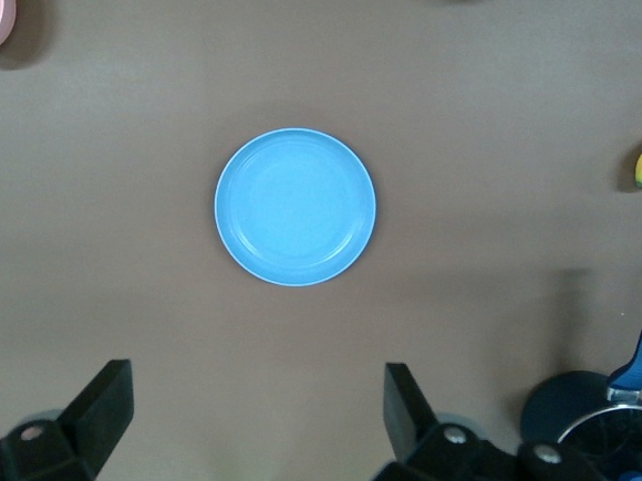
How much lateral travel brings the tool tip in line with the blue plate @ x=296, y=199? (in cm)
2.1 centimetres right to line up with the blue plate @ x=296, y=199.

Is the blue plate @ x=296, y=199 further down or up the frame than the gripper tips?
The blue plate @ x=296, y=199 is further up in the frame.

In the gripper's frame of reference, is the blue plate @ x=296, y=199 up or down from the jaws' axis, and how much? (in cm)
The up/down move of the end effector in its own frame that lines it up with the blue plate @ x=296, y=199 is 3.8 centimetres up.

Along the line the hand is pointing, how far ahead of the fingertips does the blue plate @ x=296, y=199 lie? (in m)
Around 0.384 metres to go.

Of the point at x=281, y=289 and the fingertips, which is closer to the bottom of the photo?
The fingertips are nearer the bottom of the photo than the point at x=281, y=289.

